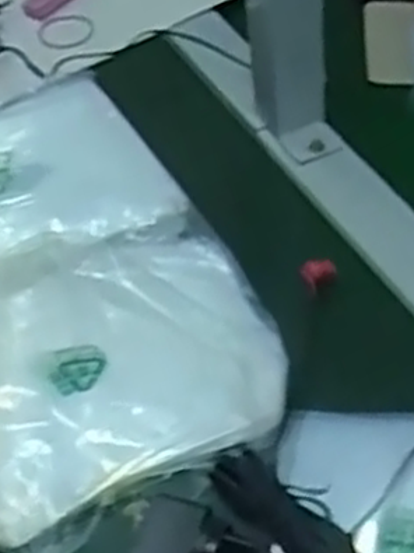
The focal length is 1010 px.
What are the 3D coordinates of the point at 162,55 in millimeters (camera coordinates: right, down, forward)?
(-36, -182, 845)

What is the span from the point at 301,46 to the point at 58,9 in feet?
0.78

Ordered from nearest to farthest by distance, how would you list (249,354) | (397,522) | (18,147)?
(397,522)
(249,354)
(18,147)

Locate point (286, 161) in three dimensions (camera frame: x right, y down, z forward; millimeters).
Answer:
(58, -84, 742)

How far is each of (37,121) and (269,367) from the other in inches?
10.78

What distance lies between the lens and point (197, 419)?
1.876 feet

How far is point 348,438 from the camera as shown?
56.1 centimetres

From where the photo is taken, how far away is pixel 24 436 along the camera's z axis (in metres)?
0.56

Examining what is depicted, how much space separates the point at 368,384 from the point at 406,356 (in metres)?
0.03

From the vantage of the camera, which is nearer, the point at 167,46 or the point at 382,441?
the point at 382,441

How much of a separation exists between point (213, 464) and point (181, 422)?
0.03 m

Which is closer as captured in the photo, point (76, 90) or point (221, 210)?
point (76, 90)

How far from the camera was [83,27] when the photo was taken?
87.0 centimetres

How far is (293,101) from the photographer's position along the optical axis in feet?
2.47

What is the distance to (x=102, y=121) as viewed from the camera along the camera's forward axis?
2.374 ft

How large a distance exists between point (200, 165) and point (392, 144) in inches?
6.86

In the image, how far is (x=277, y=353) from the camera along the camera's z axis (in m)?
0.60

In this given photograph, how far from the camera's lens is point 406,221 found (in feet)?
2.41

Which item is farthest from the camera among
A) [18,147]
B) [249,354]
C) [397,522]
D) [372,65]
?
[372,65]

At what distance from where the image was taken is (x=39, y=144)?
719 mm

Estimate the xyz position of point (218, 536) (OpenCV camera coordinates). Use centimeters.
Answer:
(0.6, 13.2, 51.1)

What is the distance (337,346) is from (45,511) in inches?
8.48

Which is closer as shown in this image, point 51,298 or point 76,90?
point 51,298
